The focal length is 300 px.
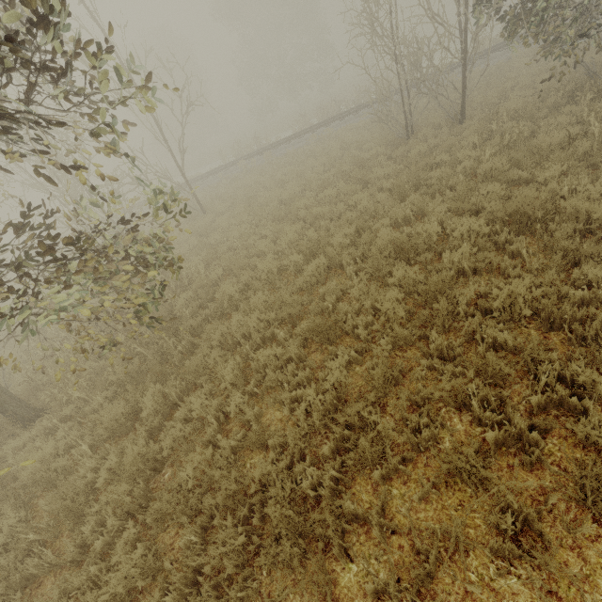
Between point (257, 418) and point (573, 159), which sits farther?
point (573, 159)

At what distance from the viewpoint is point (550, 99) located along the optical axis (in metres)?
9.27

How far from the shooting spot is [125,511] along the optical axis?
13.8 ft

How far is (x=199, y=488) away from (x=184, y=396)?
1541mm

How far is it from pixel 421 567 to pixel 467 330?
2.88 meters

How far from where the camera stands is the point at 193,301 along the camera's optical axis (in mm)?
7957

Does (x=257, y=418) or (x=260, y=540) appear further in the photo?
(x=257, y=418)

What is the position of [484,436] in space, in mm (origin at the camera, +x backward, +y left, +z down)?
(-3438, -2100, 1552)

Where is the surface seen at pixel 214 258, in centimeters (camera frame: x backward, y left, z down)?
(-1008, 288, -143)

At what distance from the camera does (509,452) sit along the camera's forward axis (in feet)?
10.6

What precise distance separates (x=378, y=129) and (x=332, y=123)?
280 inches

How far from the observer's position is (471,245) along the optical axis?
19.4 feet

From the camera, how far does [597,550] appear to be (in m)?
2.50

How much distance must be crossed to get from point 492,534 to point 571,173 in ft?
23.7

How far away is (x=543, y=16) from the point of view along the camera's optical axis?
7.11 meters

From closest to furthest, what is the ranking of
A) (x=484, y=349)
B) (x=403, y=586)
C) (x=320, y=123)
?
(x=403, y=586)
(x=484, y=349)
(x=320, y=123)

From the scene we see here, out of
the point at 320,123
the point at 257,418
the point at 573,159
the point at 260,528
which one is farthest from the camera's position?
the point at 320,123

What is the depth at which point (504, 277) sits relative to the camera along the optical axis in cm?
516

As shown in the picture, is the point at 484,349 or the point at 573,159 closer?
the point at 484,349

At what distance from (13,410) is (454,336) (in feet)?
29.6

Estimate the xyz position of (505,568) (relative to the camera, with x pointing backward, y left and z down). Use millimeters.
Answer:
(-2609, -1774, 2320)

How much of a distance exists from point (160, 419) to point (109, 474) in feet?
3.73

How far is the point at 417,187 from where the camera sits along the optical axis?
29.3ft
